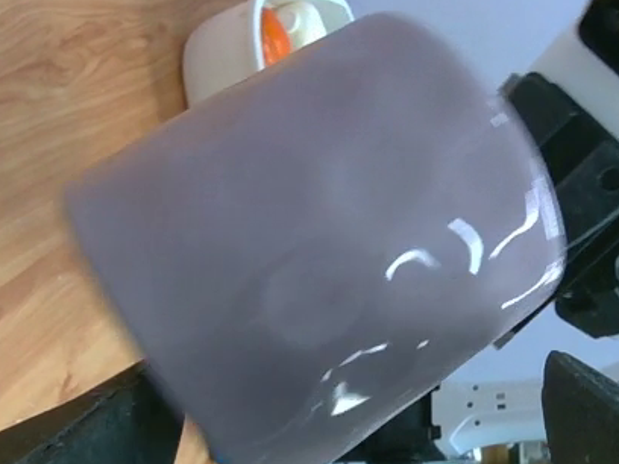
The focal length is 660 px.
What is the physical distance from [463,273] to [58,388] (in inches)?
11.95

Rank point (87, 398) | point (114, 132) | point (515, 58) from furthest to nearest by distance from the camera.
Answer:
point (515, 58)
point (114, 132)
point (87, 398)

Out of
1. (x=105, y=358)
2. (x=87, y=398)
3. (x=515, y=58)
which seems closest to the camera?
(x=87, y=398)

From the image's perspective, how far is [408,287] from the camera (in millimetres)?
119

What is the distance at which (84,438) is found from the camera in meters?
0.096

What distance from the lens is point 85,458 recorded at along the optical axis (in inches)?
3.77

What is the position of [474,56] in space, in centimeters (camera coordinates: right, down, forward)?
(20.0, -21.1, 79.3)

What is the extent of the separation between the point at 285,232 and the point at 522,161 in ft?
0.159

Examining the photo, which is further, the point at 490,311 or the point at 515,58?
the point at 515,58

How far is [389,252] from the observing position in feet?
0.386

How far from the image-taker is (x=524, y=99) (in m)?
0.233

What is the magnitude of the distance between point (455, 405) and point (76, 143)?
0.406 meters

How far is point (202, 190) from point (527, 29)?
0.741 meters

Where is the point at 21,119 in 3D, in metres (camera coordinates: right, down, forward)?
(-0.153, -0.060, 0.371)

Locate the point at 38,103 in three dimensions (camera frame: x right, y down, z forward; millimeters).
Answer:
(-149, -70, 385)

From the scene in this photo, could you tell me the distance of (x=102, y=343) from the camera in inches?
15.97

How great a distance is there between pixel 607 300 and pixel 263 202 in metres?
0.281

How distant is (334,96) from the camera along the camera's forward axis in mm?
123

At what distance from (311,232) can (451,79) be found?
41 millimetres

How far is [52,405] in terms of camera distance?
35.8 cm

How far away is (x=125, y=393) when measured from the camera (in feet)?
0.370

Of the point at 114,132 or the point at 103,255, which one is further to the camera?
the point at 114,132
